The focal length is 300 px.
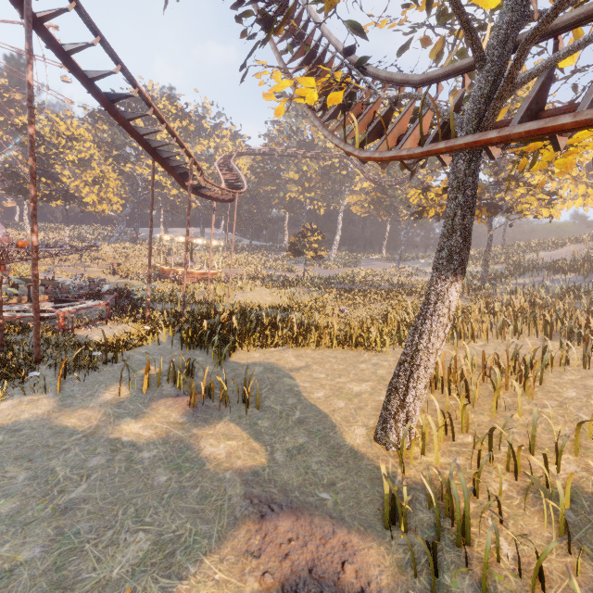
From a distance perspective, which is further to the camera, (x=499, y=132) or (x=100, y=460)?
(x=100, y=460)

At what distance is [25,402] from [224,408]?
505cm

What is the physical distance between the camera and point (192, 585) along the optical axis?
4055 mm

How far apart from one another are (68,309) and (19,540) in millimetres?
14373

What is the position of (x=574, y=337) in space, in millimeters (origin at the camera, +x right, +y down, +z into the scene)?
(12046, 1784, 12828)

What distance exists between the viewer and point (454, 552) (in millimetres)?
4418

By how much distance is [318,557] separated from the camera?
4469 millimetres

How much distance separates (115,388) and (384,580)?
8.29 m

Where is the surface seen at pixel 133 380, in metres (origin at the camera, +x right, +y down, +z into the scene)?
(-5.21, 2.69, 9.51)

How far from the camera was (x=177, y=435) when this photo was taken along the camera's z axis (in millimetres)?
7219

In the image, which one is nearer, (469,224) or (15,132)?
(469,224)

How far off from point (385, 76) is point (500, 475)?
32.7 ft

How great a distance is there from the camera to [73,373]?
9305mm

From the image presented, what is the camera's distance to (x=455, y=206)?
5.75 metres

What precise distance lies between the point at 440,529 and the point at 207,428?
215 inches

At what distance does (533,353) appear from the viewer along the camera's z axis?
10031mm

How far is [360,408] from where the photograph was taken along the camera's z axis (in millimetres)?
8570

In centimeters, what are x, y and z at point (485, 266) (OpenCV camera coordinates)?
(1643, -261, 2570)

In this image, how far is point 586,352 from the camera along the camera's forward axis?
10.3 metres

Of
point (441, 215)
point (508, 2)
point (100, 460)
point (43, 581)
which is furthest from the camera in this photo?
point (441, 215)

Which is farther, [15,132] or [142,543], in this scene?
[15,132]

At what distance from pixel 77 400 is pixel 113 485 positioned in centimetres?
362

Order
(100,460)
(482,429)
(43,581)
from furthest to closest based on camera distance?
(482,429)
(100,460)
(43,581)
